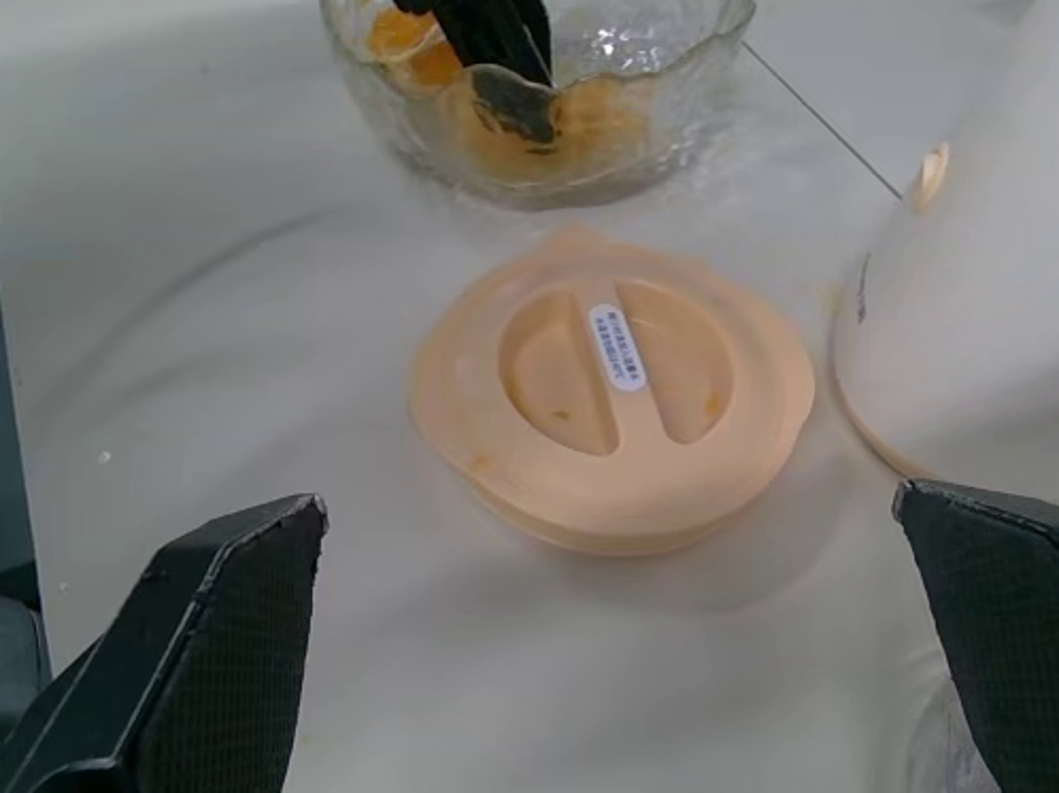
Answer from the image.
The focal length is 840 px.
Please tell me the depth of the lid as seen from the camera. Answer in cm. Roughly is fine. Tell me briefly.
Depth: 28 centimetres.
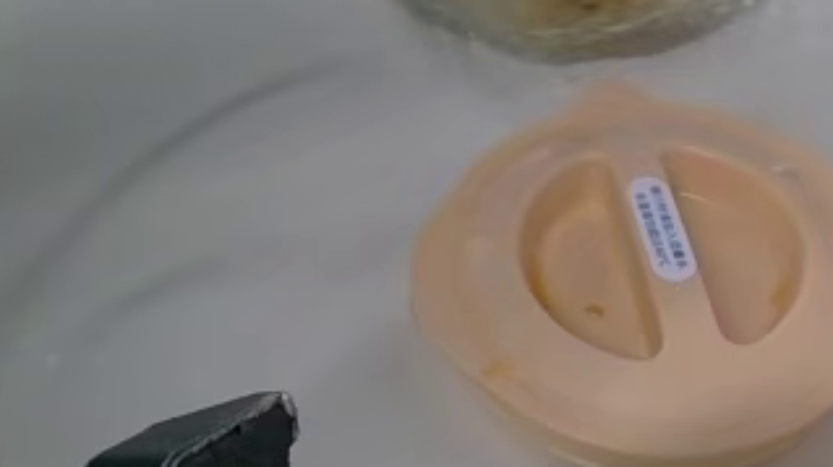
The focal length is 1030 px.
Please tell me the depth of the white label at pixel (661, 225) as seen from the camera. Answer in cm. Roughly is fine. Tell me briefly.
Depth: 29 centimetres.
